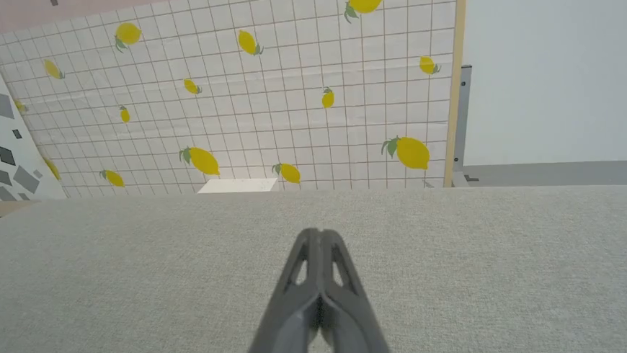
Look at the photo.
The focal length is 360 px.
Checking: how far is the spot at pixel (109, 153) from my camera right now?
about 109.9 centimeters
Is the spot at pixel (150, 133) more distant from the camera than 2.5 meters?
no
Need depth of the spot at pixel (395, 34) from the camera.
about 80.0 centimeters
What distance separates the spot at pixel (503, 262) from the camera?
about 28.2 centimeters
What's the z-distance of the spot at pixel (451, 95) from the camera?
about 83.1 centimeters
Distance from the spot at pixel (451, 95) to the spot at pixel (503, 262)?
about 62.6 centimeters
